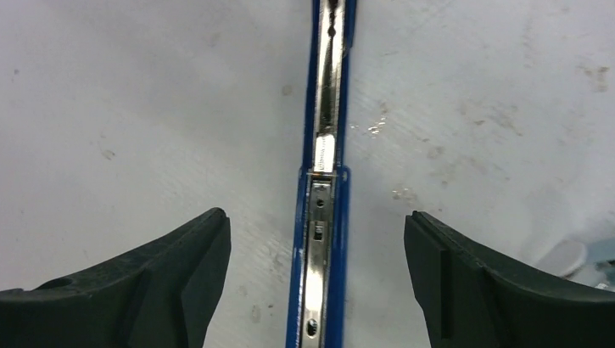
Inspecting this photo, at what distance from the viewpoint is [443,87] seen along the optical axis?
22.2 centimetres

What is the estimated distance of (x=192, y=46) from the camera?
0.24 metres

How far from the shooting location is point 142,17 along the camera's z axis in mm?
245

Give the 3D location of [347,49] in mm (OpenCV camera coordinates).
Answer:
(24, -75, 220)

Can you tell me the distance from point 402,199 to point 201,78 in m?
0.15

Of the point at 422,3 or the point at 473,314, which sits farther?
the point at 422,3

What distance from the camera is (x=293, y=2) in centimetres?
23.2

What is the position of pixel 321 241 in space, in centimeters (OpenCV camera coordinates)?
(0.8, 3.8, 21.0)

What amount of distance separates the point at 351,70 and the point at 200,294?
163 mm

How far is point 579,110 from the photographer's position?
0.21 m

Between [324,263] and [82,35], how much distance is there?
0.718 ft

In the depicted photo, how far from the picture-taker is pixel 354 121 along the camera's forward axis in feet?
0.75

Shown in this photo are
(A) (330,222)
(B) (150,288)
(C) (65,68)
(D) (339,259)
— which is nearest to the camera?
(B) (150,288)

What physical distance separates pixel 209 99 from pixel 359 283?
15.2cm

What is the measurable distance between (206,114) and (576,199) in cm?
23.7

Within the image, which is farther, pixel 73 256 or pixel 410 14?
pixel 73 256

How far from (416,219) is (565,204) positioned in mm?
139

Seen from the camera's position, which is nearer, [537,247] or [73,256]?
[537,247]

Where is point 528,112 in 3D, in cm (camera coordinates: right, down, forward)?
(13.5, -3.7, 21.7)

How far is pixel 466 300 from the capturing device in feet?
0.29

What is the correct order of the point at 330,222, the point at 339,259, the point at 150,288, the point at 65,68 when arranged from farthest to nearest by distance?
the point at 65,68
the point at 339,259
the point at 330,222
the point at 150,288

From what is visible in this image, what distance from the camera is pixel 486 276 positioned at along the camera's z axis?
8.0 cm

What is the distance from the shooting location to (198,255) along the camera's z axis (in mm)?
116
